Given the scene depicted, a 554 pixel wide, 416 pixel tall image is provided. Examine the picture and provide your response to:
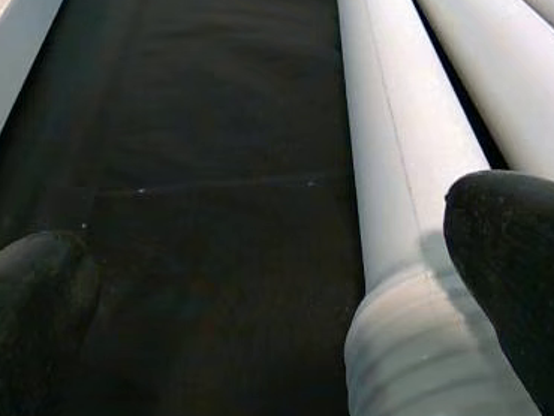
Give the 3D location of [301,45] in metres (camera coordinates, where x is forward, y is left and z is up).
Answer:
(0.311, -0.013, 0.084)

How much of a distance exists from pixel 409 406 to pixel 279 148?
14.7cm

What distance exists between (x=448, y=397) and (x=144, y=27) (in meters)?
0.301

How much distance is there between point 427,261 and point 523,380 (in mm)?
45

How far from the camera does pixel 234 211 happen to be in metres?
0.209

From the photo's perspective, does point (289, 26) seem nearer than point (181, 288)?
No

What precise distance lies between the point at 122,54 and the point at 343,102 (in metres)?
0.130

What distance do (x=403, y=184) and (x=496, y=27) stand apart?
0.332 feet

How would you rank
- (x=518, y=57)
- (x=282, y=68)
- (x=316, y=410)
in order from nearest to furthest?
(x=316, y=410)
(x=518, y=57)
(x=282, y=68)

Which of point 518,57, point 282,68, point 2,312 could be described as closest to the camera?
point 2,312

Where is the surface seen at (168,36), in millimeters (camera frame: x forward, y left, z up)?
(335, 62, 97)

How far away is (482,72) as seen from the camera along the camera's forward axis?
0.700 ft

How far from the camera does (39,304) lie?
2.97 inches

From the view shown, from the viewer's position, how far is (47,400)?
0.242 feet

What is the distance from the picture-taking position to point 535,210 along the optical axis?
8.2 centimetres

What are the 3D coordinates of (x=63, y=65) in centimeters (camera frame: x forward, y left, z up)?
(30.9, 11.4, 7.6)

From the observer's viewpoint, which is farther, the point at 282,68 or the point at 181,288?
the point at 282,68

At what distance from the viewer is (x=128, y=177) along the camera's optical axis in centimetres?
22.8

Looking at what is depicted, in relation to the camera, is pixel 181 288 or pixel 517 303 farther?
pixel 181 288

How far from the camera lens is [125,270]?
188 mm

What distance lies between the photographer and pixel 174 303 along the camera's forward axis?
17.7 centimetres

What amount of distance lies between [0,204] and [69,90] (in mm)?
92

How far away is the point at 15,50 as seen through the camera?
272 mm
